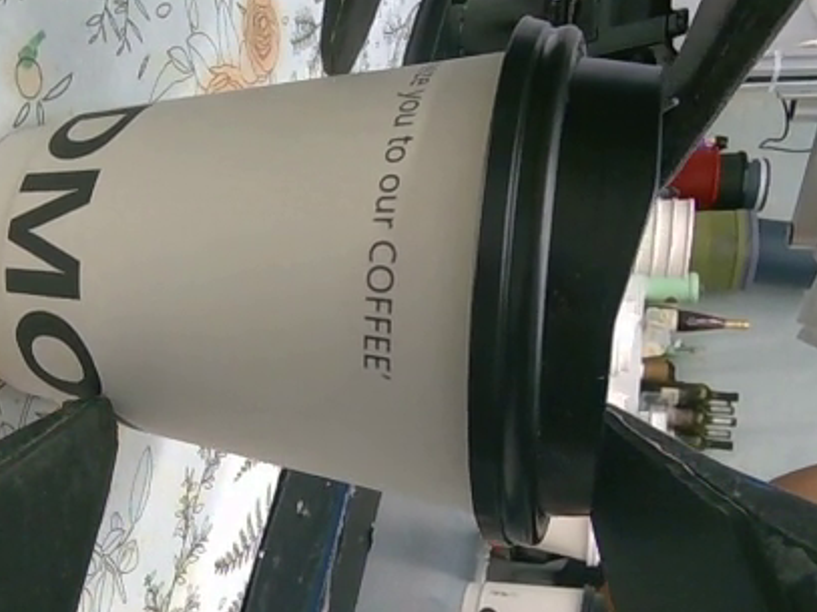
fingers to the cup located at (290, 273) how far 4.4 centimeters
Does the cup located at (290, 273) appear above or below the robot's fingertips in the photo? above
